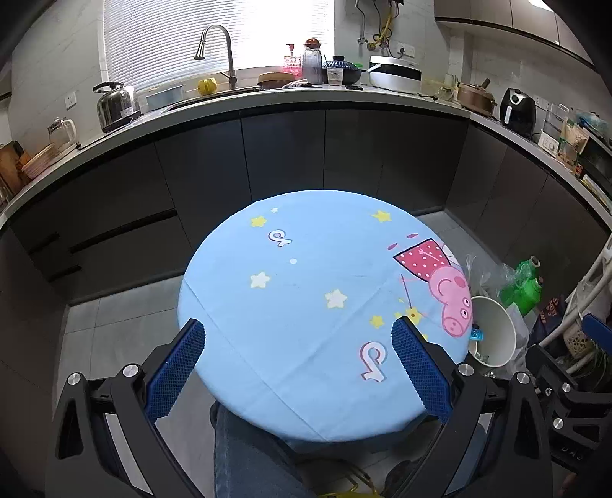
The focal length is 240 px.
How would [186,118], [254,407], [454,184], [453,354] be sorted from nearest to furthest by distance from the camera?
[254,407] < [453,354] < [186,118] < [454,184]

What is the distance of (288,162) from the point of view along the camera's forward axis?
937 mm

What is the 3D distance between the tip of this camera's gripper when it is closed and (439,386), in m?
0.08

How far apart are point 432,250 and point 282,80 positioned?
1005 millimetres

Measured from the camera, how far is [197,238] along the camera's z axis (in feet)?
3.42

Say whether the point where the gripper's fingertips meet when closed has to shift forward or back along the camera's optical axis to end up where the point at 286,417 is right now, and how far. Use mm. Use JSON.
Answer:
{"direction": "forward", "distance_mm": 120}

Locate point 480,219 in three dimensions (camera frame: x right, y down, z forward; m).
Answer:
(1.204, -0.254, 1.220)

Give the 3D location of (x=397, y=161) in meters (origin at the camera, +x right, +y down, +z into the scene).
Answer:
(0.520, -0.511, 1.106)

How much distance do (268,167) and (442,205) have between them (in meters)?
1.33

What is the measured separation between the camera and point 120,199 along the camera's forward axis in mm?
752

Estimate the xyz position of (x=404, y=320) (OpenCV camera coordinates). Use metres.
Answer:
(0.049, 0.029, 0.101)

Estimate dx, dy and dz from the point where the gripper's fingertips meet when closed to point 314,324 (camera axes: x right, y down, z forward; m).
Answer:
(0.022, 0.067, 0.221)

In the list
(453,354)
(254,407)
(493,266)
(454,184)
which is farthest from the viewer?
(454,184)

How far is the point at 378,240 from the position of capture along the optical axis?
1.571ft

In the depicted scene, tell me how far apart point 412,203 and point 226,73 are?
1.37 metres

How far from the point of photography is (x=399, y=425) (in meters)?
0.23

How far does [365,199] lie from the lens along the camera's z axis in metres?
0.59

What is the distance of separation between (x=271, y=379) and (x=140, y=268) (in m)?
1.09

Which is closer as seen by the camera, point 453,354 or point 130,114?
point 453,354

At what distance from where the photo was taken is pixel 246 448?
27.6 cm

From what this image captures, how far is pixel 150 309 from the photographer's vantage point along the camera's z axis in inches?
39.73

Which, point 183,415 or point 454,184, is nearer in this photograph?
point 183,415

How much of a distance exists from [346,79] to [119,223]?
1.31 m

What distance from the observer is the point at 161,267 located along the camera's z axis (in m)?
1.08

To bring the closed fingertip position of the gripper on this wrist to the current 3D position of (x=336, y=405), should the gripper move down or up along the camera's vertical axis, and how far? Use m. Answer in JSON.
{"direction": "down", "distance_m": 0.157}
